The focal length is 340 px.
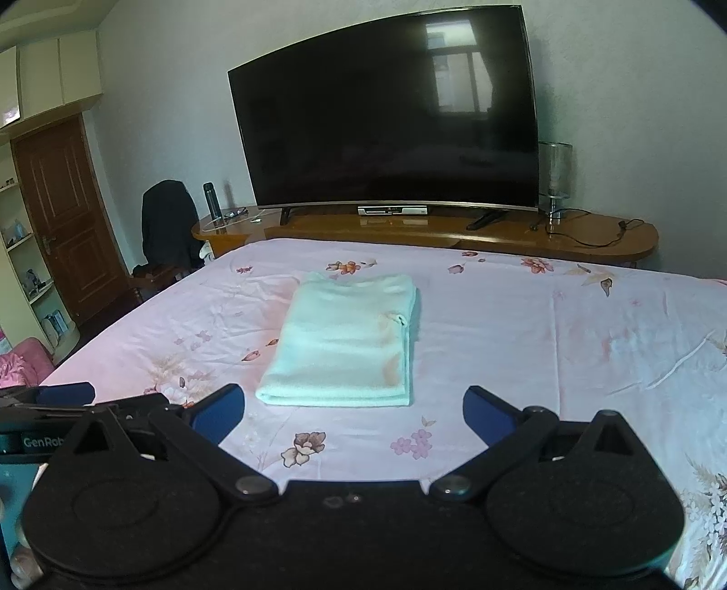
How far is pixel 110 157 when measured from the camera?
2368 millimetres

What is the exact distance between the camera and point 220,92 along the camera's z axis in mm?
1530

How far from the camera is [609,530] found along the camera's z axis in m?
0.036

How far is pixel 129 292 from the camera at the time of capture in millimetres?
2981

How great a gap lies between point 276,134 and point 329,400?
4.065 ft

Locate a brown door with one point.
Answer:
[63, 217]

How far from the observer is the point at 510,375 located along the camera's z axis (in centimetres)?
38.5

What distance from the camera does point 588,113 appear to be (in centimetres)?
87.1

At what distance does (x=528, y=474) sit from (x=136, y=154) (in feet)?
10.219

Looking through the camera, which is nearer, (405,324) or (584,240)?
(405,324)

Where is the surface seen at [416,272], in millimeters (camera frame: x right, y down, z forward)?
(113, -74, 645)

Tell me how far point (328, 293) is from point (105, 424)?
480 mm

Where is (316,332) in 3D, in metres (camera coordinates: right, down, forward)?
(-0.057, 0.030, 0.466)

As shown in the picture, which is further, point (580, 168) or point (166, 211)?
point (166, 211)

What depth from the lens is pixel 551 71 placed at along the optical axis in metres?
0.852

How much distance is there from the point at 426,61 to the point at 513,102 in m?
0.303

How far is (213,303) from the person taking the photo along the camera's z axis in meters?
0.648

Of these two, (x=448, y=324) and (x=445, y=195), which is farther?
(x=445, y=195)
